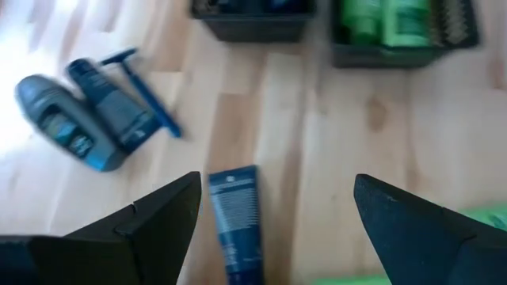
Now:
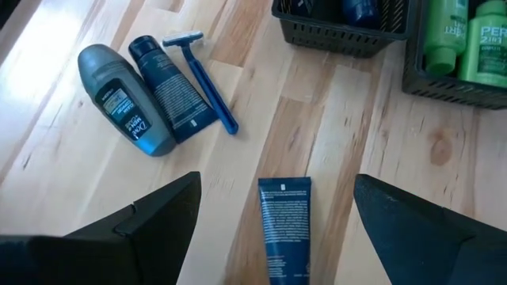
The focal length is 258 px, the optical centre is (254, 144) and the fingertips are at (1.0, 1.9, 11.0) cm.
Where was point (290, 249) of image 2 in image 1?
[241, 236]
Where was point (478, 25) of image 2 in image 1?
out of view
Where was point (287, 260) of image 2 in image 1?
[239, 247]
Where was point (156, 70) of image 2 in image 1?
[94, 90]
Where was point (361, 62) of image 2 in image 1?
[290, 47]
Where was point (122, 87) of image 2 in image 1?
[61, 111]
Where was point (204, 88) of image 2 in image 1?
[146, 98]
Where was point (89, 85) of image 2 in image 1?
[29, 113]
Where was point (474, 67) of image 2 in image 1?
[394, 31]
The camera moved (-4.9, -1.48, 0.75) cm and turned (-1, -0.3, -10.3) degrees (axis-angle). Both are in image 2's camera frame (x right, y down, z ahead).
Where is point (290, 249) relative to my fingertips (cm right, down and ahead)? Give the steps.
In image 1: (241, 236)
Lens distortion: small
Corrected for the turn = (241, 236) rotated by (1, 0.3, 10.3) degrees = (227, 227)
Shift in x = 227 − 290 = -63 px
Pixels from centre = 227 − 254 = -27 px
Depth = (focal length × move right − pixels from centre × move ahead) ÷ shift = (258 × (-4.9) − (-27) × 0.75) ÷ (-63) = (-1264.2 − (-20.25)) ÷ (-63) = -1243.95 ÷ (-63) = 19.7 cm
Right of the camera = (x − centre x) × depth ÷ focal length = (290 − 254) × 19.7 ÷ 258 = 2.7 cm
Down from the camera = (y − centre y) × depth ÷ focal length = (249 − 144) × 19.7 ÷ 258 = 8.0 cm
From the fingertips = (right, down, depth) − fingertips = (2.7, 8.0, 19.7) − (1.0, 1.9, 11.0) = (1.7, 6.1, 8.7) cm
Would the fingertips close on that exact spot? no
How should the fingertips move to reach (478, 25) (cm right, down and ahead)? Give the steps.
In image 1: out of view, so can't triangulate
Depth ≈ 23.2 cm
Right of the camera ≈ 20.4 cm
Down from the camera ≈ -10.8 cm
From the fingertips = (right, down, depth) − fingertips = (20.4, -10.8, 23.2) − (1.0, 1.9, 11.0) = (19.4, -12.7, 12.2) cm
Would the fingertips close on that exact spot? no
